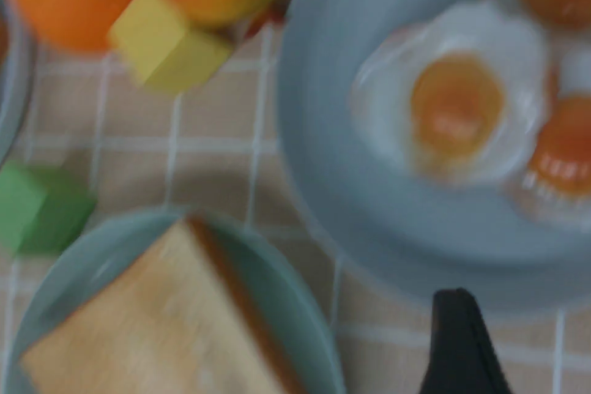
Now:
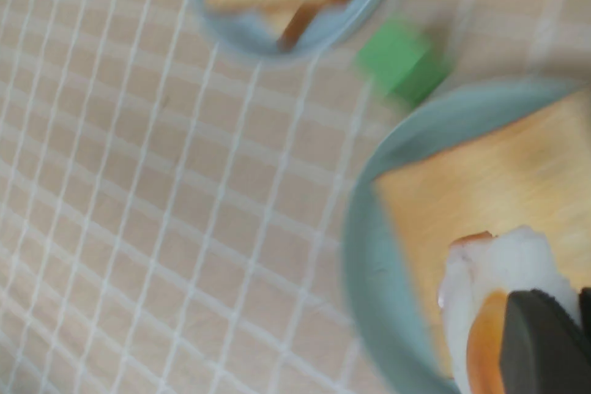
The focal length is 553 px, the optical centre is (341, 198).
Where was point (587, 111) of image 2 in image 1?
[205, 232]
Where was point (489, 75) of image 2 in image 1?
[132, 203]
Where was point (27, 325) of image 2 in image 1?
out of view
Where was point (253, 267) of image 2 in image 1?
out of view
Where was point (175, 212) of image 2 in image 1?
out of view
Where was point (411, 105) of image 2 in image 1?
[58, 253]
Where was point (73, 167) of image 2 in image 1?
out of view
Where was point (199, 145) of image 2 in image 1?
out of view
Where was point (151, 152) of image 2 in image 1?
out of view
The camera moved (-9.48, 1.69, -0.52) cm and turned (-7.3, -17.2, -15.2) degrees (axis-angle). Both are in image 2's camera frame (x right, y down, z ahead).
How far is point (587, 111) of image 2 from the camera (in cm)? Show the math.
In image 1: (205, 232)
Lens distortion: small
With the camera's turn undone = (205, 232) rotated by (7.3, 17.2, 15.2) degrees = (377, 148)
Shift in x = 377 - 587 = -210 px
Pixels from centre = 377 - 341 = 36 px
Depth = (focal length * move right - pixels from centre * move ahead) / shift = (553 * (-9.48) - 36 * (-0.52)) / (-210) = (-5242.44 - (-18.72)) / (-210) = -5223.72 / (-210) = 24.9 cm
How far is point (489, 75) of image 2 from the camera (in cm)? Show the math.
In image 1: (132, 203)
Lens distortion: small
With the camera's turn undone = (132, 203) rotated by (7.3, 17.2, 15.2) degrees = (319, 103)
Shift in x = 319 - 489 = -170 px
Pixels from centre = 319 - 341 = -22 px
Depth = (focal length * move right - pixels from centre * move ahead) / shift = (553 * (-9.48) - (-22) * (-0.52)) / (-170) = (-5242.44 - 11.44) / (-170) = -5253.88 / (-170) = 30.9 cm
